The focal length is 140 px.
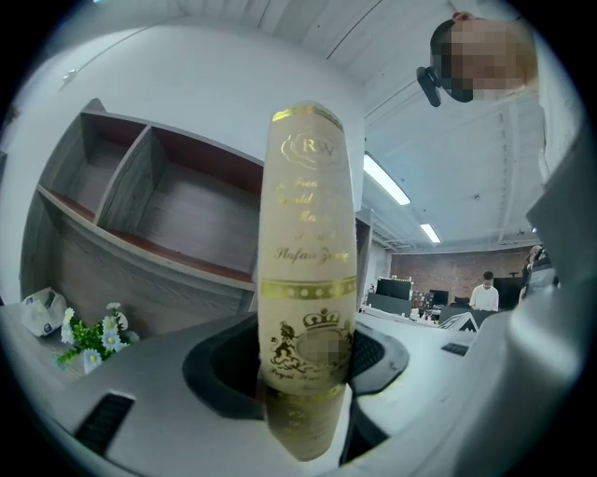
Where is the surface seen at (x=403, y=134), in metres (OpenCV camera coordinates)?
(1.336, -1.333, 1.315)

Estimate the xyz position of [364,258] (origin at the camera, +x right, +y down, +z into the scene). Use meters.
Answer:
(0.176, 0.057, 0.360)

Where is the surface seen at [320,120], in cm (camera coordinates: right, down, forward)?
(1.2, -6.7, 6.6)

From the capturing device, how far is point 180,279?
25.3cm

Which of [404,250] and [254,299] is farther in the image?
[404,250]

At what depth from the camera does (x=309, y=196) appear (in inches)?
2.34

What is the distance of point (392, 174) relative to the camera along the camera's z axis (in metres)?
2.005

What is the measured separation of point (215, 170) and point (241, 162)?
0.304 feet

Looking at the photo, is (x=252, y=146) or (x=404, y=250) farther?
(x=404, y=250)

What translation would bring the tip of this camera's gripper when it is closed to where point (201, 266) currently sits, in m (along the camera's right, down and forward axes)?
(-0.182, -0.001, 0.109)

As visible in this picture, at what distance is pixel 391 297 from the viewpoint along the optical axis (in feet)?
6.448

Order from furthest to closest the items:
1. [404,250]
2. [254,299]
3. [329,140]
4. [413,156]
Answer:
[404,250] > [413,156] > [254,299] > [329,140]

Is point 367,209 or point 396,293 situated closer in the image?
point 367,209

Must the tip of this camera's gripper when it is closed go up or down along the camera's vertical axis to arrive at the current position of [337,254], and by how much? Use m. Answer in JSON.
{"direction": "up", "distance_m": 0.046}

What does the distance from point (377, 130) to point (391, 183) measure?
0.721 m

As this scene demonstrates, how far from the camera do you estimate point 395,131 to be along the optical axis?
132.6cm

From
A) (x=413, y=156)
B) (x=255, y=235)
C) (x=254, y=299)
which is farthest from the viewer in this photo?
(x=413, y=156)

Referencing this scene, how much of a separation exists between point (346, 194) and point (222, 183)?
0.366 m

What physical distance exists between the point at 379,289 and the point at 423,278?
2948 millimetres

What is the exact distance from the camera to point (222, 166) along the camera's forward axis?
0.268 meters

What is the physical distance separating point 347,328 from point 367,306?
277.9 cm

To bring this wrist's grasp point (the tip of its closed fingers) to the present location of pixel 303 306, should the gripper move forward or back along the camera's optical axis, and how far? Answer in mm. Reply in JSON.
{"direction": "back", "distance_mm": 55}

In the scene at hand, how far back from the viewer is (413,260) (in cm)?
407.9

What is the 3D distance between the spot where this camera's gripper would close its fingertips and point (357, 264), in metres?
0.305

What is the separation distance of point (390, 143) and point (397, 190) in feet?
2.193

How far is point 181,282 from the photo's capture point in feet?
0.837

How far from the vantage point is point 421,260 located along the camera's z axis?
152.08 inches
